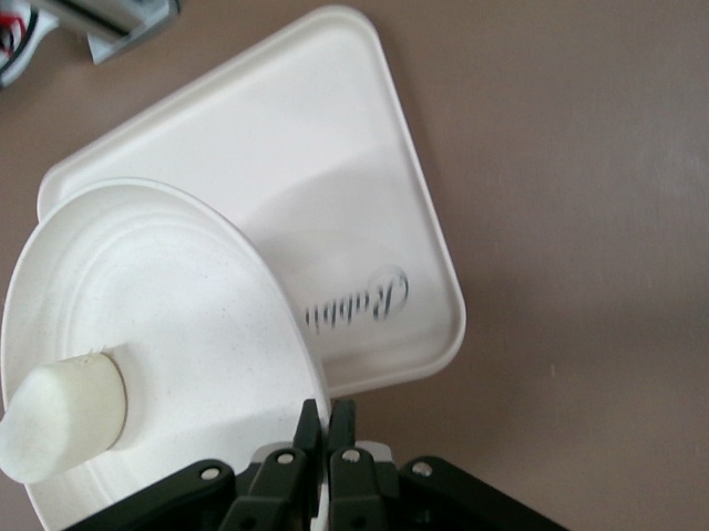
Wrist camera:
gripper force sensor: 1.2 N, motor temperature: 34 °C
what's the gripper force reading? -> 1.2 N
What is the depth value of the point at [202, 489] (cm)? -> approximately 10.2 cm
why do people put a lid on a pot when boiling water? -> it traps the heat so the water boils faster.
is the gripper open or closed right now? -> closed, or very nearly
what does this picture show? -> a robot gripper at the edge of a round white dish holding a pale cylindrical object, with a white rectangular tray behind it on a brown surface.
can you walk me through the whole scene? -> a black gripper reaches in from the bottom edge, at the rim of a round white dish with a pale, stubby cylindrical object on it. behind the dish is a white rectangular tray with rounded corners and some dark lettering, all over a plain brownish surface. a bit of metal framing and a red and black wire peek in at the top left.
